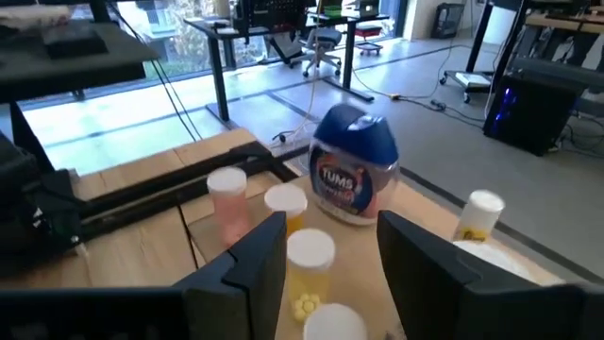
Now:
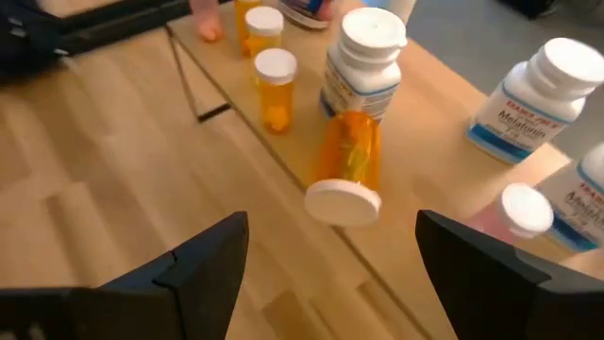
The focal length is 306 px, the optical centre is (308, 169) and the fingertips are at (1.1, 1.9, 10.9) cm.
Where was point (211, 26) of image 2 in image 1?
[237, 234]
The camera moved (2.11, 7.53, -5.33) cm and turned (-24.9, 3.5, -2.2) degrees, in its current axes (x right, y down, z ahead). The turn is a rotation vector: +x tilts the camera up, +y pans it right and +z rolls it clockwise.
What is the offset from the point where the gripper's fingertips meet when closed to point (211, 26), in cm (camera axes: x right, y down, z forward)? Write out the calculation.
In image 1: (237, 234)
Lens distortion: small
With the camera's turn undone = (237, 234) rotated by (24.9, -3.5, 2.2) degrees = (216, 96)
Parallax in y = 96 − 26 = 70 px
Pixels from centre = 96 − 169 = -73 px
Depth = (focal length × move down − pixels from centre × move ahead) ÷ parallax = (306 × 7.53 − (-73) × (-5.33)) ÷ 70 = (2304.18 − 389.09) ÷ 70 = 1915.09 ÷ 70 = 27.4 cm
Right of the camera = (x − centre x) × depth ÷ focal length = (211 − 308) × 27.4 ÷ 306 = -8.7 cm
Down from the camera = (y − centre y) × depth ÷ focal length = (26 − 169) × 27.4 ÷ 306 = -12.8 cm
Offset = (right, down, depth) − fingertips = (-8.7, -12.8, 27.4) − (1.1, 1.9, 10.9) = (-9.8, -14.7, 16.5) cm
Between the fingers? no
